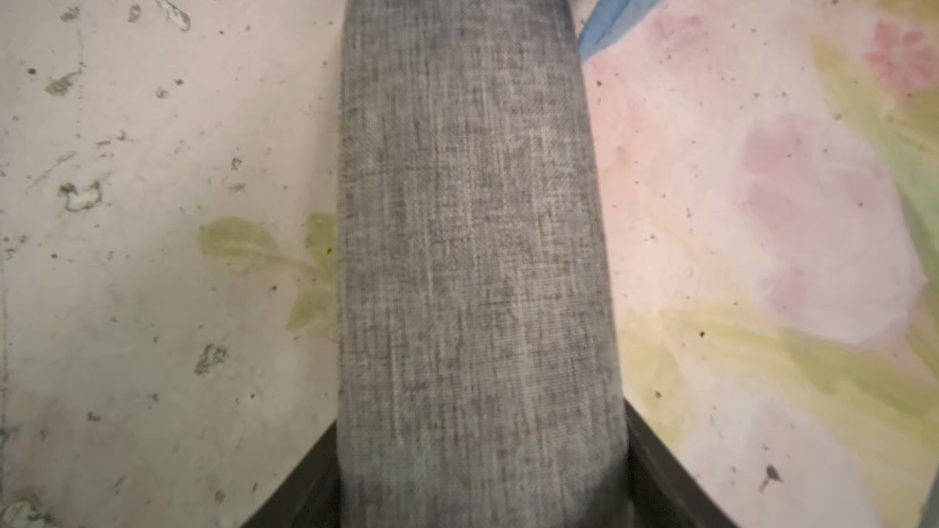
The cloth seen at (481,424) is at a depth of sixty-two millimetres.
